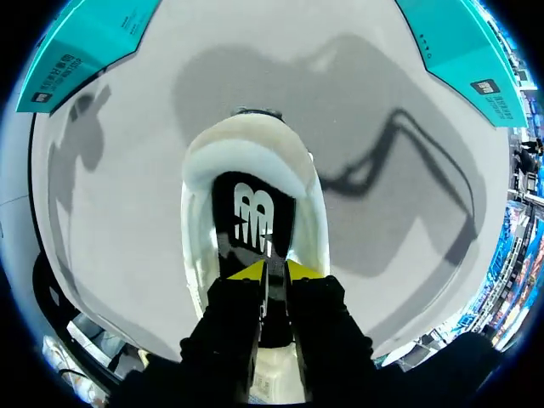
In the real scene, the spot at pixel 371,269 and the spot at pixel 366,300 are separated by 5.8 centimeters, point to point.
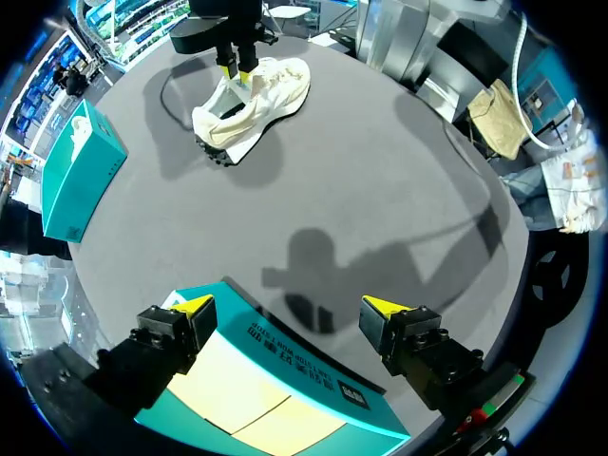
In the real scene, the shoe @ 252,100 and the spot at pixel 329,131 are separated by 15.7 centimeters, point to point.
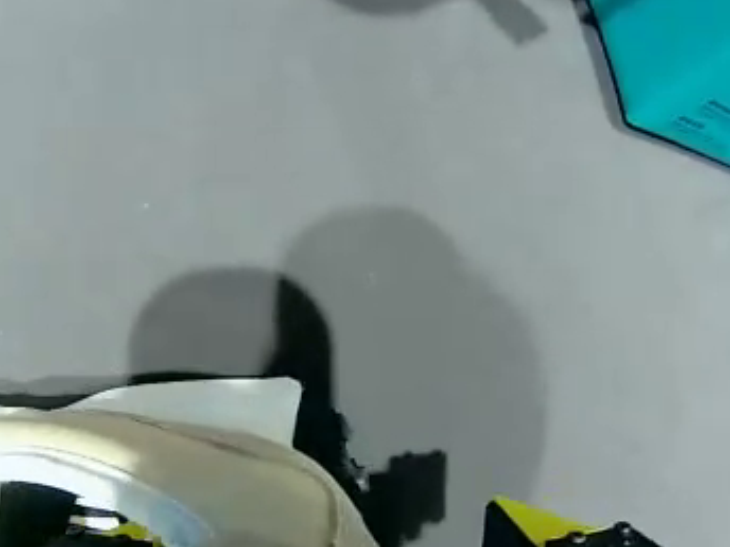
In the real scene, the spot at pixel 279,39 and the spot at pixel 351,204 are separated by 8.3 centimeters, point to point.
